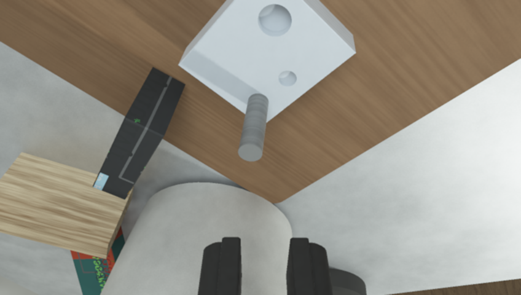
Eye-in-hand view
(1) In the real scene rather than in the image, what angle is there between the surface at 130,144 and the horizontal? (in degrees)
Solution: 0
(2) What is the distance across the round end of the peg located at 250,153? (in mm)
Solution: 12
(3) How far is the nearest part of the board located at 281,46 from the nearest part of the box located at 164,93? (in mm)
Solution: 22
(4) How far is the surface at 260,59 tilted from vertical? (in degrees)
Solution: 90
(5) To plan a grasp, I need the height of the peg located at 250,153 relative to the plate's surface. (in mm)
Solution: 42
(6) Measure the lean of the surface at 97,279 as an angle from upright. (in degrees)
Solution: 59
